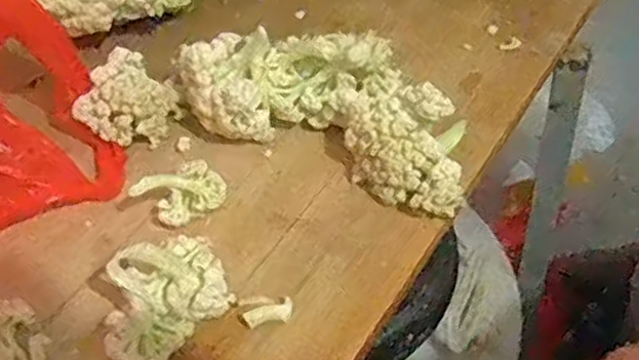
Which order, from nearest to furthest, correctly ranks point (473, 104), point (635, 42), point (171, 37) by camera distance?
point (473, 104), point (171, 37), point (635, 42)

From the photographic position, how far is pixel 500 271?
0.686 m

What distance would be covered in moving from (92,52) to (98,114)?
152mm

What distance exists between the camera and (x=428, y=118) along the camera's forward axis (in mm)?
520

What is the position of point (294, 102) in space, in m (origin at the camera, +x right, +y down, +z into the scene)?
(-0.020, -0.063, 0.578)

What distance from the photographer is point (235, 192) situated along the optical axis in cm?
55.7

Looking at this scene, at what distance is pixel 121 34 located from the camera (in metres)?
0.719

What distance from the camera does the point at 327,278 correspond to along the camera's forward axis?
50.0cm

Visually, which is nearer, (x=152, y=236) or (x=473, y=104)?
(x=152, y=236)

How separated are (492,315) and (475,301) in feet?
0.090

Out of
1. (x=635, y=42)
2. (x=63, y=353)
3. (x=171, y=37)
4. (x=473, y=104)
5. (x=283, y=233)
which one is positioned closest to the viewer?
(x=63, y=353)

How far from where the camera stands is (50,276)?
1.704ft

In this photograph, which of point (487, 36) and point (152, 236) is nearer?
point (152, 236)

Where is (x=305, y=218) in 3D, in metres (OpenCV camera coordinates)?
(-0.011, 0.030, 0.538)

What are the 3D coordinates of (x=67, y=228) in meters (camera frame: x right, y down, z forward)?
(-0.195, 0.037, 0.551)

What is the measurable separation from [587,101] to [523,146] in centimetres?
11.4

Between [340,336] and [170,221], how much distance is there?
157 millimetres

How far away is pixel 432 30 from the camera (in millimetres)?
685

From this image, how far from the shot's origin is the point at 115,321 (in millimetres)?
454

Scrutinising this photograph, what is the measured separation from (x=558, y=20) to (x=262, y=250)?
1.232 feet

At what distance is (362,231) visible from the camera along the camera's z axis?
52.1 centimetres

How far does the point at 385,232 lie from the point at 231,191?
0.128m

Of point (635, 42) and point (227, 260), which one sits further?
point (635, 42)
